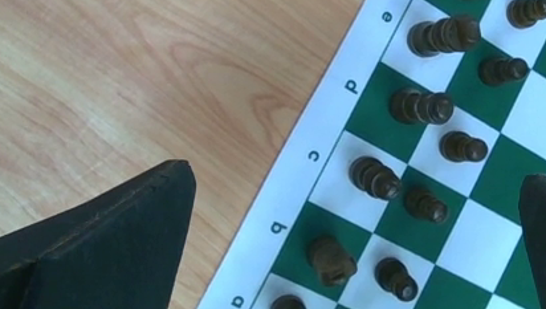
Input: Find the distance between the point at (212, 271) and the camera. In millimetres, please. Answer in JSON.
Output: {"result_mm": 269}
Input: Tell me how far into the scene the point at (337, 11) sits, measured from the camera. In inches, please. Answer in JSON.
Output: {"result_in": 10.3}
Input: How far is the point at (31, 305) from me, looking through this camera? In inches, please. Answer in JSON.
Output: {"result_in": 3.3}
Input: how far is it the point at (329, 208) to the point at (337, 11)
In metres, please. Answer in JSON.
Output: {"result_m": 0.093}
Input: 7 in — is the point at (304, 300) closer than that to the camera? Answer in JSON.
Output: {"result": false}
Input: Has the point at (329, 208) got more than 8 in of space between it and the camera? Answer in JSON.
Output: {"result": true}
